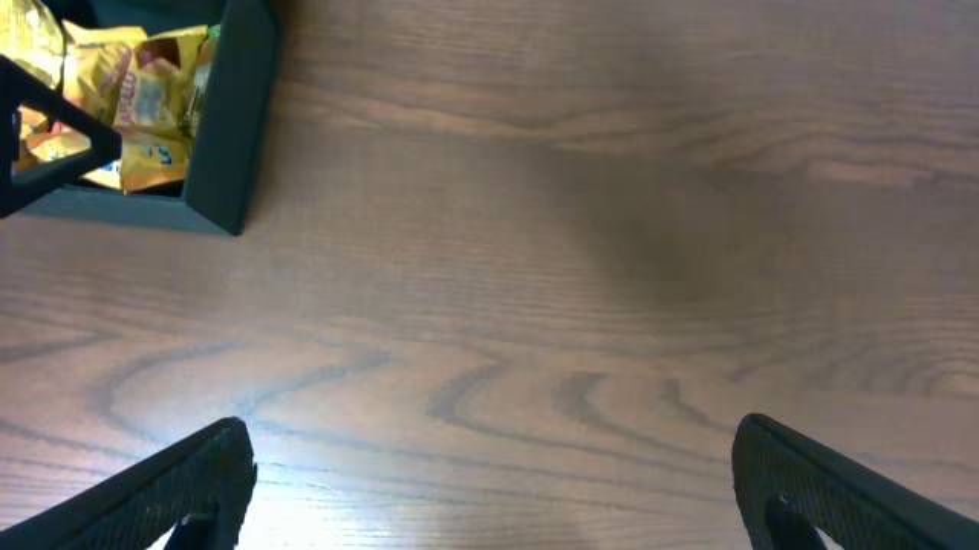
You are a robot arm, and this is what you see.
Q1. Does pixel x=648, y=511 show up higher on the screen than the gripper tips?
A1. no

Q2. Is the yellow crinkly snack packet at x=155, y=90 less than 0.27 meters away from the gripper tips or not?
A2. no

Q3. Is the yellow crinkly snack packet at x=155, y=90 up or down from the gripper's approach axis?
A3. up

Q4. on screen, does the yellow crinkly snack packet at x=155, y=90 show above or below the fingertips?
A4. above

